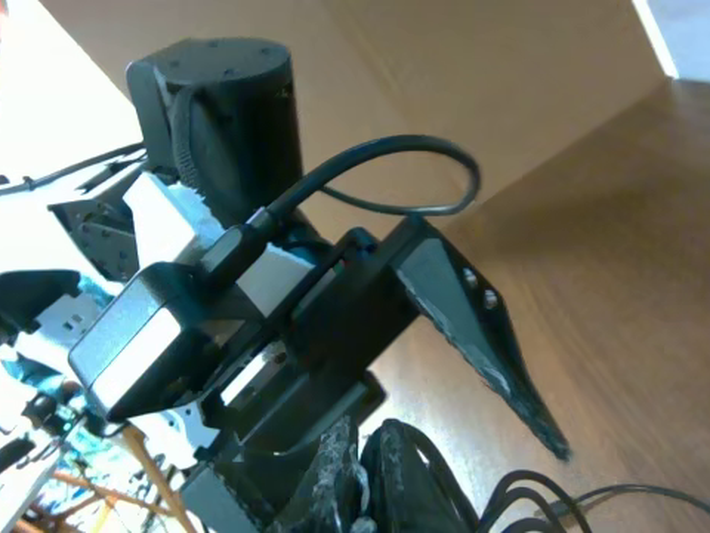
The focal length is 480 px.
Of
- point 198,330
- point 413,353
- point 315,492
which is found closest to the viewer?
point 315,492

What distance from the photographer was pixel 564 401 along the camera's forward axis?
1.496 feet

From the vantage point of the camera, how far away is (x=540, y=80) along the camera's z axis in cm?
84.1

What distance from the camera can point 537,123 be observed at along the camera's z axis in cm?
87.0

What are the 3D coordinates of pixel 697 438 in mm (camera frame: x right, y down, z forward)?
(261, 131, 351)

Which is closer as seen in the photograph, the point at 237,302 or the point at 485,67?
the point at 237,302

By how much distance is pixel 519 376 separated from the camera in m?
0.160

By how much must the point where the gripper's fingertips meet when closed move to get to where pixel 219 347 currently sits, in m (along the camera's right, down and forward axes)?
(-0.047, -0.009, 0.059)

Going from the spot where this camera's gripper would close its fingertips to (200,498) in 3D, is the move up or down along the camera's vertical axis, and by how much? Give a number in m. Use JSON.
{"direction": "down", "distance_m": 0.052}

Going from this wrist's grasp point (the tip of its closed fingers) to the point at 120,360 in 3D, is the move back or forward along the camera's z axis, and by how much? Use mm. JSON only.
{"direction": "forward", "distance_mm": 39}

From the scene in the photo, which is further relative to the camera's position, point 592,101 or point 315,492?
point 592,101

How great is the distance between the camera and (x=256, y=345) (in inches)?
7.39

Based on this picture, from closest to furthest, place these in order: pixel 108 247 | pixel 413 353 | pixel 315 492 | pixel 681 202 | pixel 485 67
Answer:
pixel 315 492 → pixel 108 247 → pixel 681 202 → pixel 413 353 → pixel 485 67

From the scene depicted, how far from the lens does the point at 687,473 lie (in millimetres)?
338

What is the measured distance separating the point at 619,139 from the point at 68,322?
823mm

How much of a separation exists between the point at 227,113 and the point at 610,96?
0.869 metres

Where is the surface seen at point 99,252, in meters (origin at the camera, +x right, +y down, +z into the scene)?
(-0.143, -0.008, 0.276)

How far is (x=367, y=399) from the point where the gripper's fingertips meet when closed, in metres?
0.113

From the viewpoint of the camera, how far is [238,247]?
0.530 feet

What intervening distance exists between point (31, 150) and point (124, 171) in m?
2.761

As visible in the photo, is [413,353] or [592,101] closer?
[413,353]

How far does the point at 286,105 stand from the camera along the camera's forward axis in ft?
0.675

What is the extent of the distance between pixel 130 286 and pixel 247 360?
0.220ft

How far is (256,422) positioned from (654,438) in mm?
340

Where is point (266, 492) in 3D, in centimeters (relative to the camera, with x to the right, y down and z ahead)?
(-3.4, 8.8, 18.8)

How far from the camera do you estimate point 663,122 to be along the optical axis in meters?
0.739

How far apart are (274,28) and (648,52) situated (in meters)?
0.658
